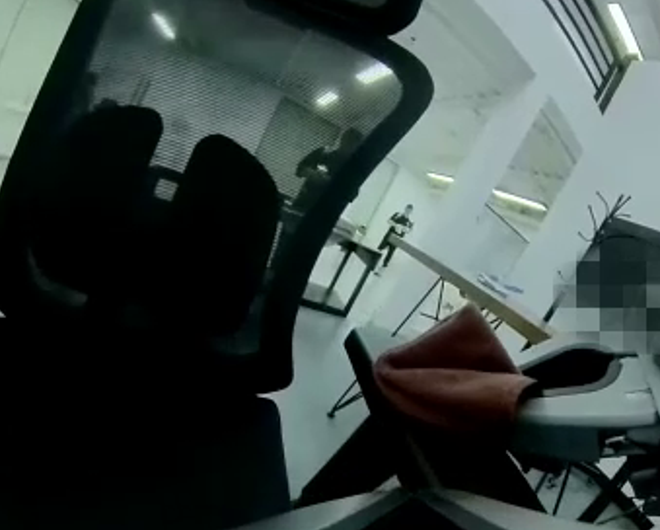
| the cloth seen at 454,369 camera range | 14.0 cm |
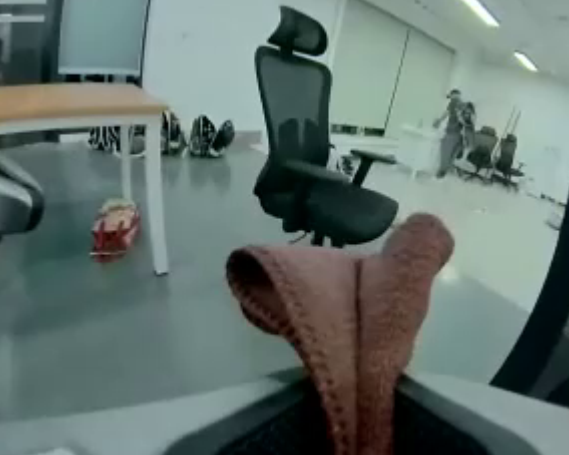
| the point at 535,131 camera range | 434.5 cm |
